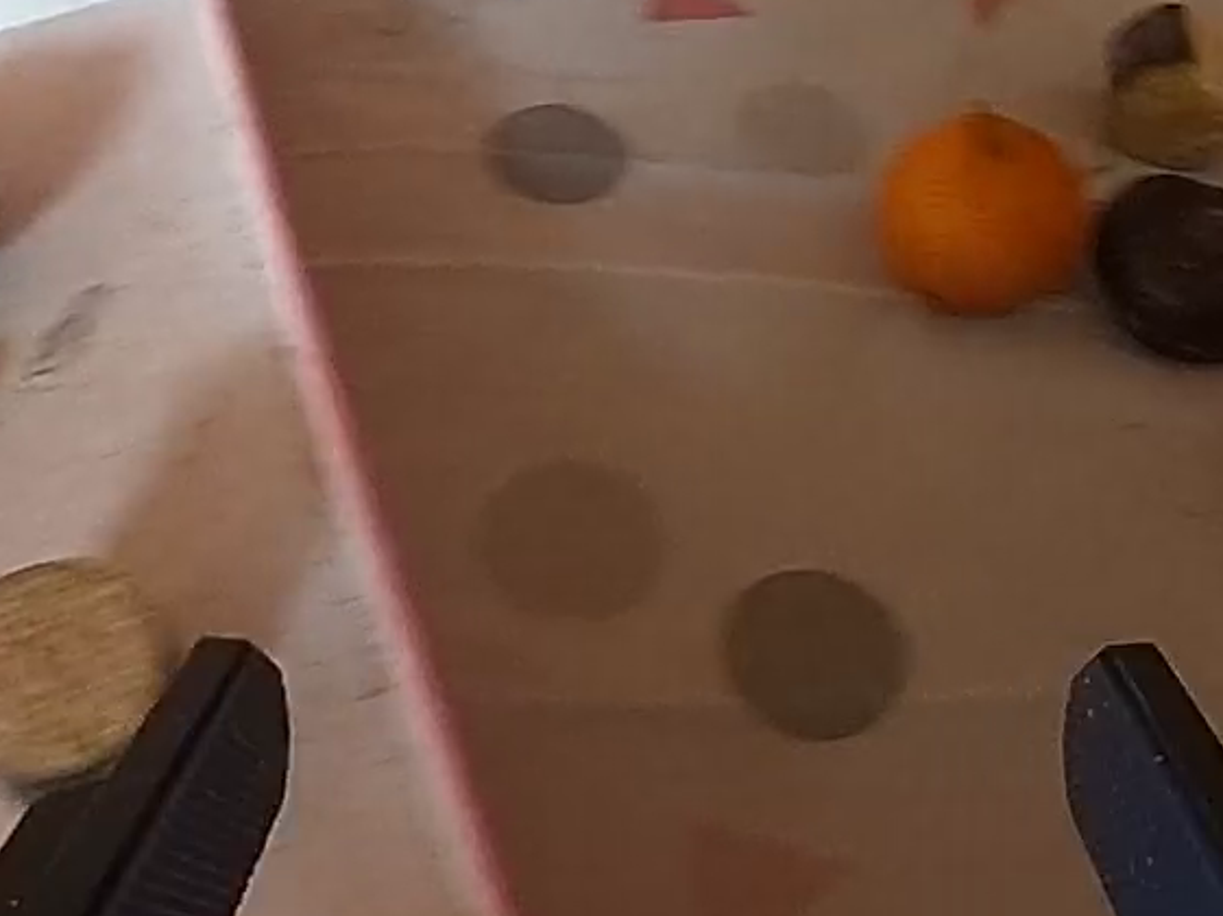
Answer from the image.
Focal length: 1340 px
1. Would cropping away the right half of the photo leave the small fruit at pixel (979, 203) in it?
no
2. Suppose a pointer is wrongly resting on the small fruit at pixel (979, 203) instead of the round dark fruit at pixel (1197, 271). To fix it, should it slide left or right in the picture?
right
